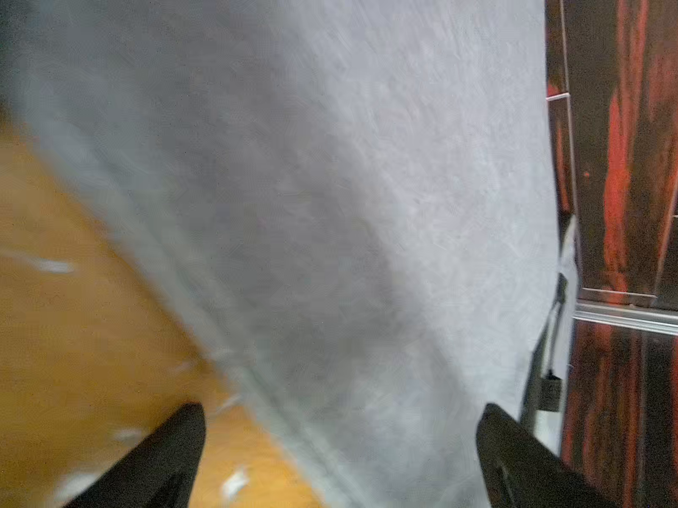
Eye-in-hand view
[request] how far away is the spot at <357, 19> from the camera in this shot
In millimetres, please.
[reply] approximately 112 mm
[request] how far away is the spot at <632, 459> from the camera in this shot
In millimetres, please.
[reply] approximately 524 mm
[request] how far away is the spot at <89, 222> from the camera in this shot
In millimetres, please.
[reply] approximately 72 mm
